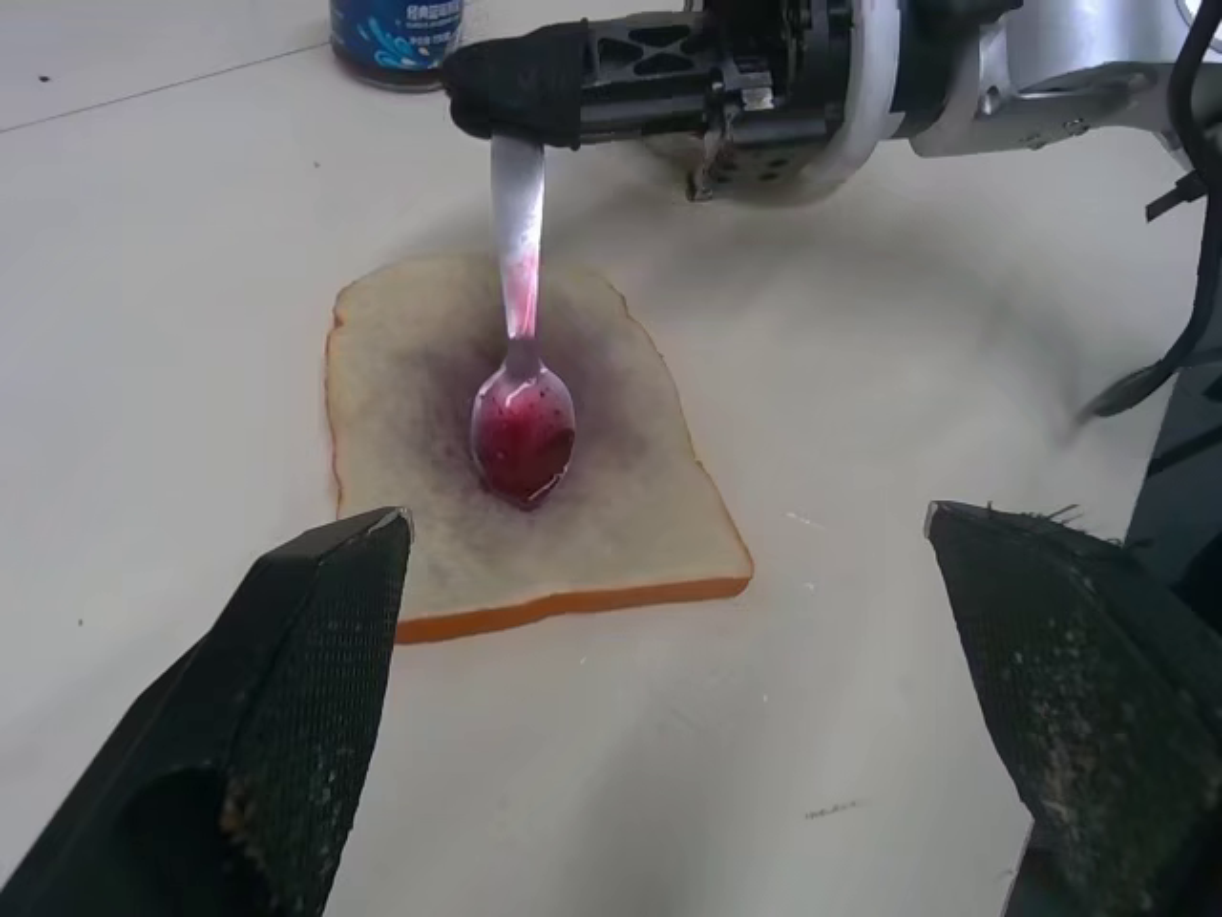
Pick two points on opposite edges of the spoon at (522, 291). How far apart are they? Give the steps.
Physical size ≈ 9.8 cm
Endpoints: (522, 140), (522, 509)
Size in the image = 509 − 140 = 369 px
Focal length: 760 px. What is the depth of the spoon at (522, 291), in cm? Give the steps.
Depth = focal length × physical size / size in the image = 760 × 9.8 / 369 = 20.2 cm
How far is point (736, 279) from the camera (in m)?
0.299
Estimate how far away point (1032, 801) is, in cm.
7.8
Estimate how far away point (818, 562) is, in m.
0.225
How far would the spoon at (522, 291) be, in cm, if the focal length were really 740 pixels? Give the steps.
Depth = focal length × physical size / size in the image = 740 × 9.8 / 369 = 19.7 cm
